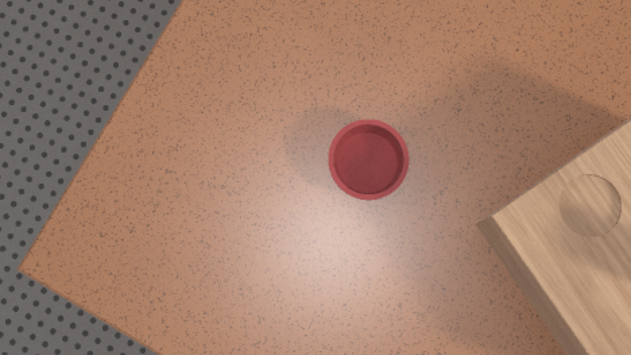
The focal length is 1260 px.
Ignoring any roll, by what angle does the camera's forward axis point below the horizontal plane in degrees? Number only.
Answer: 84
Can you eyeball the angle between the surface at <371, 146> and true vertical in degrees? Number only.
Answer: 90
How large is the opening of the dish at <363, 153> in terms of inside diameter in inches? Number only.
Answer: 2
